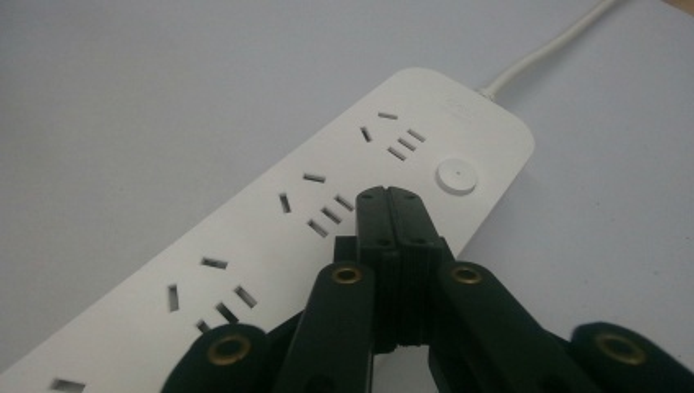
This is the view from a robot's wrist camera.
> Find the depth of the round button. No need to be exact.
13 centimetres
